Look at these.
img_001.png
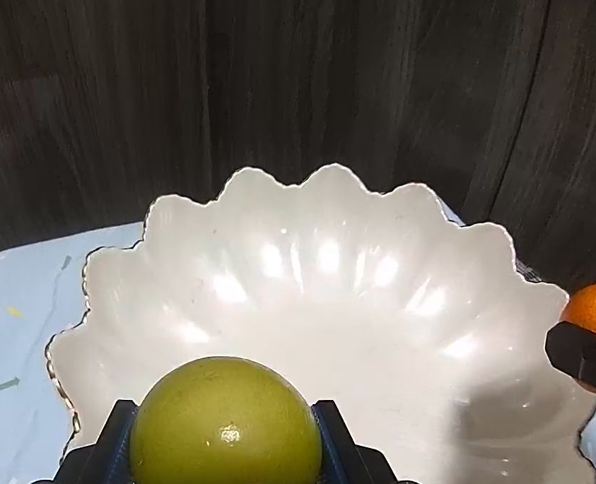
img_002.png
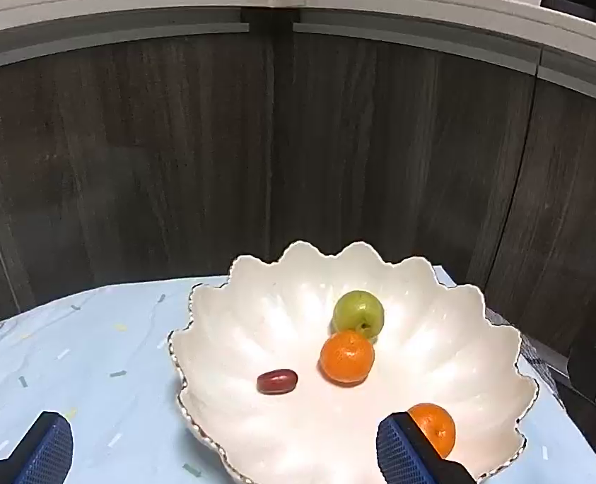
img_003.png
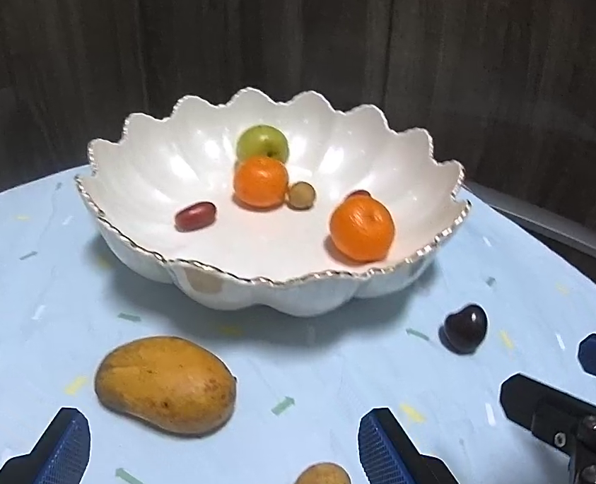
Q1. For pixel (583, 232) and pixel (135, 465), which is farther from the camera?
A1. Farther: pixel (583, 232)

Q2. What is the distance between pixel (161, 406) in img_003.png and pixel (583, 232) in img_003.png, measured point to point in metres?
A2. Somewhere around 0.572m.

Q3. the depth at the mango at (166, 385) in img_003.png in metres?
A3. That's 0.186m.

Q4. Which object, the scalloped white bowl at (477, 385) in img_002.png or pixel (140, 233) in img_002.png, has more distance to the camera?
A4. Pixel (140, 233) in img_002.png, it's more distant.

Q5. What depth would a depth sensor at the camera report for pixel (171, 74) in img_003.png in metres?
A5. It's roughly 0.633m from the lens.

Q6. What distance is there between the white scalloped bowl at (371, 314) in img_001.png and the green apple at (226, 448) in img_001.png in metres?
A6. My estimate is 0.216m.

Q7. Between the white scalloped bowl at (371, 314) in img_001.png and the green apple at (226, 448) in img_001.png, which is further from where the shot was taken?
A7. The white scalloped bowl is deeper.

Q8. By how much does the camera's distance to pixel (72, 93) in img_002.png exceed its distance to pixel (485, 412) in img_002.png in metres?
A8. Close to 0.105m.

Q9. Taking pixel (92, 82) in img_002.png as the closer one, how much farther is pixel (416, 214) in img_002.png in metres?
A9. Estimated 0.143m.

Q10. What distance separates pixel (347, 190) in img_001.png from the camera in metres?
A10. 0.303m from the camera.

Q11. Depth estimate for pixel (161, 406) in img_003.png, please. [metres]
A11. It's 0.183m away.

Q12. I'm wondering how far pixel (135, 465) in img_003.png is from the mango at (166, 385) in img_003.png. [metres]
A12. About 0.045m apart.

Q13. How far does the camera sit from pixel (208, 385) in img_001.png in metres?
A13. Estimated at 0.087m.

